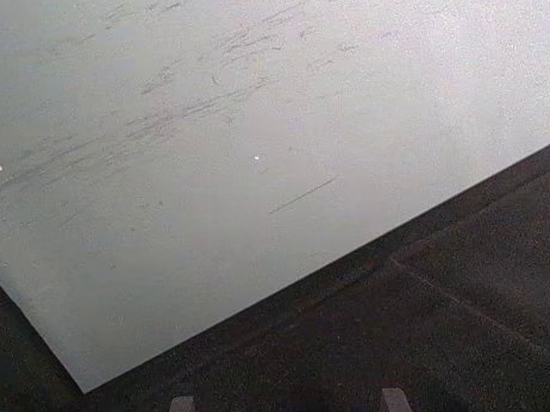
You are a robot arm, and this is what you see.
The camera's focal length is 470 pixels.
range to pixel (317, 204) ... 30.6 inches
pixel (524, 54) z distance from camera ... 33.1 inches
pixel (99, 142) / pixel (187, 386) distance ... 15.4 inches
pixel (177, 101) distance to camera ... 25.9 inches
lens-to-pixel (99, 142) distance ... 25.0 inches
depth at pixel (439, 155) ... 33.0 inches
